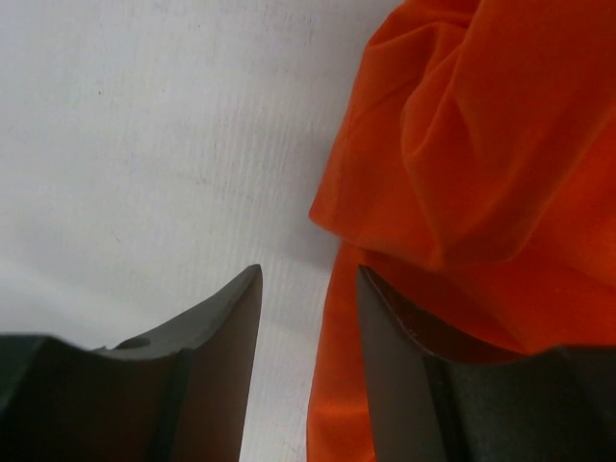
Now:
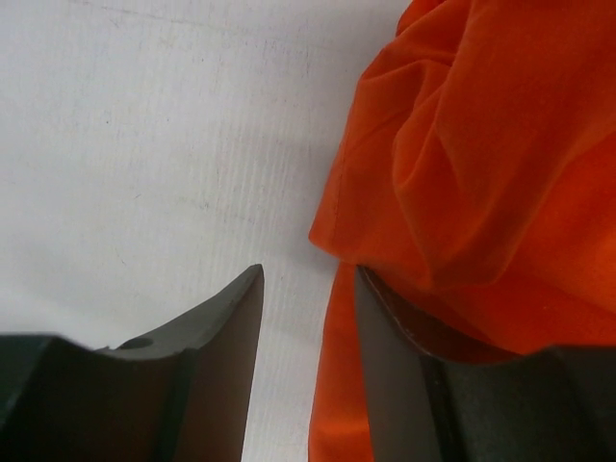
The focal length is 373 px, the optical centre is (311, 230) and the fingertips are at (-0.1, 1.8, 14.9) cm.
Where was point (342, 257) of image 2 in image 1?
[343, 236]
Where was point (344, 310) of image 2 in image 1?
[344, 292]
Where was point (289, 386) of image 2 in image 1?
[287, 368]
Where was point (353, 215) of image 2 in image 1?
[356, 193]
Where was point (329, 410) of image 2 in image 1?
[328, 393]
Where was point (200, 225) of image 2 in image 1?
[197, 202]
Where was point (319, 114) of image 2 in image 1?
[321, 85]
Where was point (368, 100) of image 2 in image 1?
[376, 67]
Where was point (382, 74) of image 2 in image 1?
[391, 39]
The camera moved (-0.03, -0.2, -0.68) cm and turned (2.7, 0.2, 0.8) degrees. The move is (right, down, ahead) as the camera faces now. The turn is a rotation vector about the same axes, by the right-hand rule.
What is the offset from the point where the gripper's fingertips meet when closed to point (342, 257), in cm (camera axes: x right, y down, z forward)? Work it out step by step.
In image 1: (343, 236)
Lens distortion: small
Without the rotation = (343, 236) rotated by (-2.7, -0.2, -0.8) degrees = (342, 253)
Disparity in y = 253 - 257 = -4 px, too small to triangulate
Depth by eye ~ 15.6 cm
Right of the camera = (x - centre x) * depth / focal length = (342 - 311) * 15.6 / 373 = 1.3 cm
Down from the camera = (y - centre y) * depth / focal length = (257 - 230) * 15.6 / 373 = 1.1 cm
From the fingertips = (right, down, depth) - fingertips = (1.3, 1.1, 15.6) - (-0.1, 1.8, 14.9) = (1.4, -0.7, 0.7) cm
Between the fingers? maybe
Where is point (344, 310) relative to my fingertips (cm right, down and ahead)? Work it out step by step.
In image 1: (344, 292)
Lens distortion: small
Without the rotation = (344, 292) rotated by (-2.7, -0.2, -0.8) degrees = (344, 310)
Disparity in x = 344 - 344 = 0 px, too small to triangulate
Depth by eye ~ 16.6 cm
Right of the camera = (x - centre x) * depth / focal length = (344 - 311) * 16.6 / 373 = 1.5 cm
Down from the camera = (y - centre y) * depth / focal length = (310 - 230) * 16.6 / 373 = 3.6 cm
From the fingertips = (right, down, depth) - fingertips = (1.5, 3.6, 16.6) - (-0.1, 1.8, 14.9) = (1.6, 1.8, 1.7) cm
Between the fingers? no
